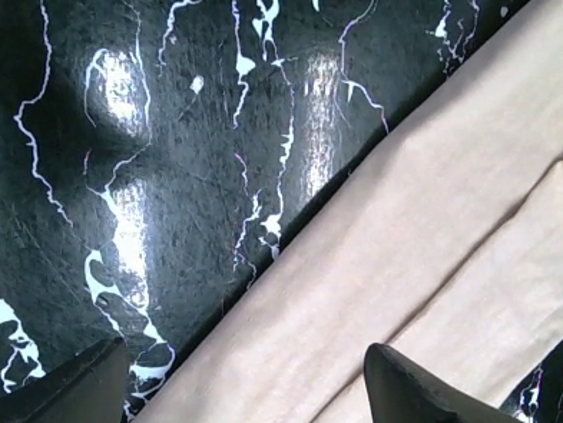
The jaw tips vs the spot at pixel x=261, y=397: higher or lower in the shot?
higher

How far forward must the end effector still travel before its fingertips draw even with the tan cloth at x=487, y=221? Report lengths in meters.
0.145m

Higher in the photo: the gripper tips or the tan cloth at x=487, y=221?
the tan cloth at x=487, y=221

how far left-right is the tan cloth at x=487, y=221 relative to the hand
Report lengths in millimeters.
132mm right

